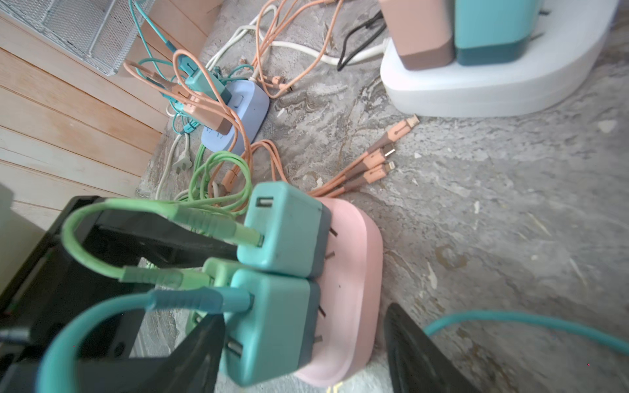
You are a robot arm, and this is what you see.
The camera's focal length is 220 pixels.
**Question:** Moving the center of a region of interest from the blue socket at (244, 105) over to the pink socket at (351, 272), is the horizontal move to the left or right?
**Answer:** right

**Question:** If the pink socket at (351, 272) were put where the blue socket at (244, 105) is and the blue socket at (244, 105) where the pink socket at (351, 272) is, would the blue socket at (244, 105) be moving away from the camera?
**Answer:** no

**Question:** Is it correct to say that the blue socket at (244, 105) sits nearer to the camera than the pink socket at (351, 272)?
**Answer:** no

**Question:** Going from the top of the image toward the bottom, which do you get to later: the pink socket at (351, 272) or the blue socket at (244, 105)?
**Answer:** the pink socket

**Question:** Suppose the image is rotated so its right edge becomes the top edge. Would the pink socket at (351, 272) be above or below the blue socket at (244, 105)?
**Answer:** above

